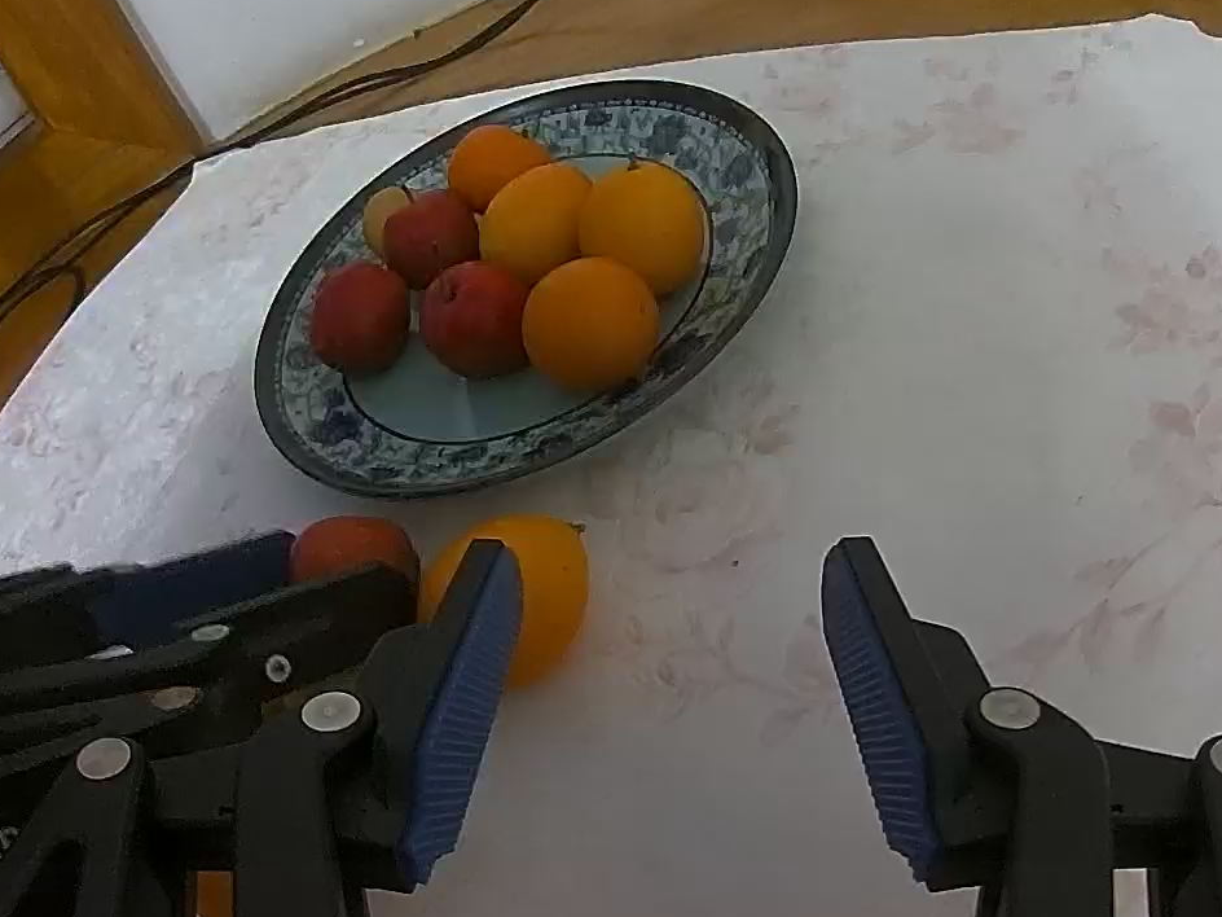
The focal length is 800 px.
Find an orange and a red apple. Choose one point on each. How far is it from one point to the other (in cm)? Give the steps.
Orange: at (642, 216), depth: about 19.7 cm
Red apple: at (477, 305), depth: about 19.8 cm
Gap across the image: about 4.7 cm
Depth gap = 19.8 - 19.7 = 0.1 cm
Straight-line distance = sqrt(gap across the image^2 + depth gap^2) = sqrt(4.7^2 + 0.1^2) = 4.7 cm
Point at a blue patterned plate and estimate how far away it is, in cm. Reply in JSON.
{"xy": [404, 433], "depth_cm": 20.8}
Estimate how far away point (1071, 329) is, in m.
0.18
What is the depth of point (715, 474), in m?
0.18
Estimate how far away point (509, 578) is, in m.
0.11
